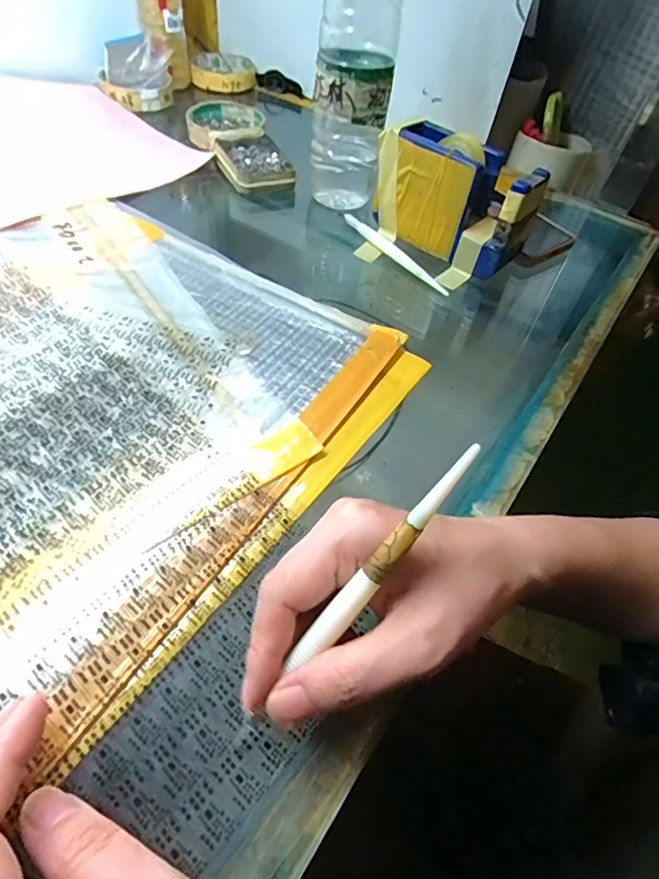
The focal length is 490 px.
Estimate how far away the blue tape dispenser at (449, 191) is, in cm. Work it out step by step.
Opposite edges: (440, 126), (441, 260)
Actual size across the line of sight ~ 11.5 cm
Apparent size = sqrt((441 - 440)**2 + (260 - 126)**2) = 134 px
Depth = focal length * actual size / apparent size = 490 * 11.5 / 134 = 42.1 cm
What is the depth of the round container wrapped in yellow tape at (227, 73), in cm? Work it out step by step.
Opposite edges: (190, 69), (256, 77)
Actual size across the line of sight ~ 8.8 cm
Apparent size = sqrt((256 - 190)**2 + (77 - 69)**2) = 66 px
Depth = focal length * actual size / apparent size = 490 * 8.8 / 66 = 65.3 cm
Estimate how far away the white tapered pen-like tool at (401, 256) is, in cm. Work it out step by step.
Opposite edges: (343, 217), (446, 290)
Actual size across the line of sight ~ 10.8 cm
Apparent size = sqrt((446 - 343)**2 + (290 - 217)**2) = 126 px
Depth = focal length * actual size / apparent size = 490 * 10.8 / 126 = 42.0 cm
